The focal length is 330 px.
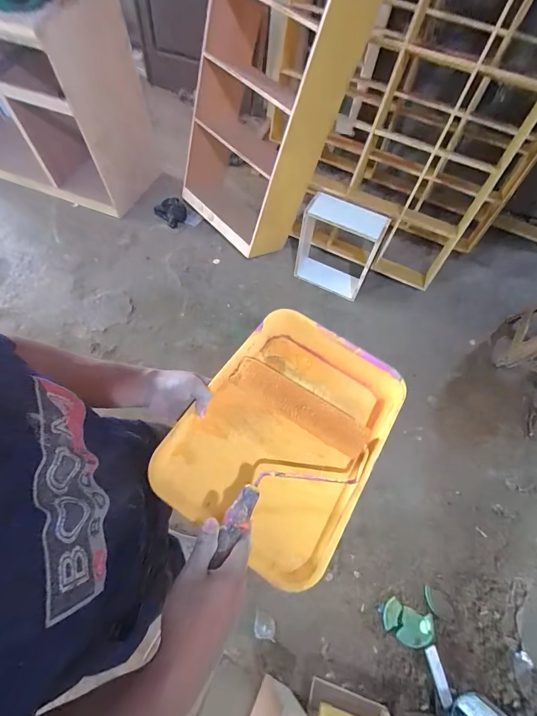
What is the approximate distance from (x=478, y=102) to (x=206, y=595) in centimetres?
229.3

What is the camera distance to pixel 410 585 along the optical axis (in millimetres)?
1320

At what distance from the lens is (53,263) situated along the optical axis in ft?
6.880

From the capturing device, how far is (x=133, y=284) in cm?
199.7

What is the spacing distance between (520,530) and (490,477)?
9.24 inches

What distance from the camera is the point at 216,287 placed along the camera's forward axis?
1.985 m

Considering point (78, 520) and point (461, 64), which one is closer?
point (78, 520)

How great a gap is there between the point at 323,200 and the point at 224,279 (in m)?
0.733

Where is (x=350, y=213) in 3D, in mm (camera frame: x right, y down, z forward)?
(389, -686, 1550)

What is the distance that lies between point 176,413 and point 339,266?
172.7cm

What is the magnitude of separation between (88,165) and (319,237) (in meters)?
1.559

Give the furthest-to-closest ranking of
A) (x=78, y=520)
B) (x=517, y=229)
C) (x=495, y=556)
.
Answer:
(x=517, y=229) → (x=495, y=556) → (x=78, y=520)

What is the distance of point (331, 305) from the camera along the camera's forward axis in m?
1.909

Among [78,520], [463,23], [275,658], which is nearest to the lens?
[78,520]

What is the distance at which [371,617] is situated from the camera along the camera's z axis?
1235 mm

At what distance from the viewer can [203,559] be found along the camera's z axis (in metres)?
0.363

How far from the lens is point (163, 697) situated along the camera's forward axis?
11.20 inches

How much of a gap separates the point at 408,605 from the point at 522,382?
125.0cm

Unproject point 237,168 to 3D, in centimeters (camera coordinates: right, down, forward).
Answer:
(-23.2, -144.0, 247.7)

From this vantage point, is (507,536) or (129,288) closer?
(507,536)

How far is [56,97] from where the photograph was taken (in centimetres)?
158.2

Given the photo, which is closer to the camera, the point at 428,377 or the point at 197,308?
the point at 428,377

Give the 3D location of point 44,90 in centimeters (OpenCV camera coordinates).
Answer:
(-108.3, -129.4, 157.7)
